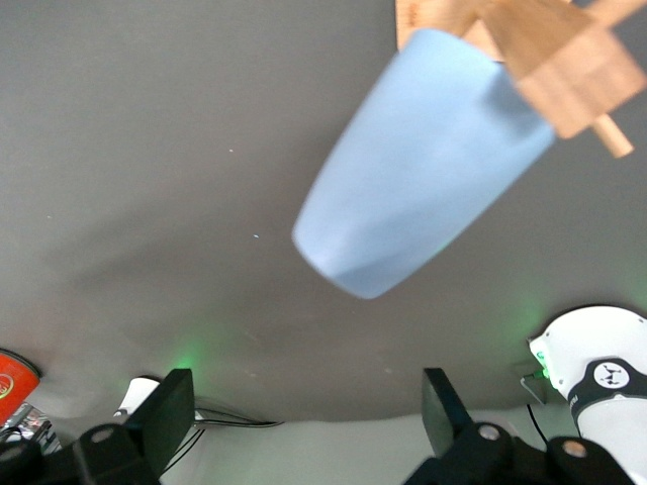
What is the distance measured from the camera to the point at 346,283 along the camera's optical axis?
18.0 cm

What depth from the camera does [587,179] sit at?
464mm

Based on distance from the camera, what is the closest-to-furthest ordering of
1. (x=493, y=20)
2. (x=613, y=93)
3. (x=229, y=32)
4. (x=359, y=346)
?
(x=613, y=93) < (x=493, y=20) < (x=229, y=32) < (x=359, y=346)

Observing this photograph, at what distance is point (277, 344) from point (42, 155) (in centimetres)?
53.2

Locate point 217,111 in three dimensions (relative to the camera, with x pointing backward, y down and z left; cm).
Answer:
(-51.5, -17.5, 14.3)

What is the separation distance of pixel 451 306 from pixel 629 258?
0.25 metres

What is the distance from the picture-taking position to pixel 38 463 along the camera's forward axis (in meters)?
0.10

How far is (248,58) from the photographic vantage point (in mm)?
464

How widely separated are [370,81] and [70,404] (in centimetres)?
141.8

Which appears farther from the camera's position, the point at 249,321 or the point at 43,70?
the point at 249,321

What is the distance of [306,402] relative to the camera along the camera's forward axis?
0.93m

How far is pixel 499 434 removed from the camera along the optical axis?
0.336ft

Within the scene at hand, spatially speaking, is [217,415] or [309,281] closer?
[309,281]

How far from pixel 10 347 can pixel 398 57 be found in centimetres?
136.6

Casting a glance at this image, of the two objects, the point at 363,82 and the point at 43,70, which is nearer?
the point at 363,82

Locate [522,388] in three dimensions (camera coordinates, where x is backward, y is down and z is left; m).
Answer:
(-0.725, 0.270, -0.366)

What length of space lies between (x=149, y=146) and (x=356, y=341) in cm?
48.8

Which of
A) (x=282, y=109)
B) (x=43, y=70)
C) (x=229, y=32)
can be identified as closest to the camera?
(x=229, y=32)

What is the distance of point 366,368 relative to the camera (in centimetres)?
79.1

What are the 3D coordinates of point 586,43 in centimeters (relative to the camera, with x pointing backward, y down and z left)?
(-12.1, -6.3, -8.2)

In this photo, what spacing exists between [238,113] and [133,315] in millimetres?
573

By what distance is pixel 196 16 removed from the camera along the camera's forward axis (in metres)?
0.45

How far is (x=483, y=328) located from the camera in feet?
2.14
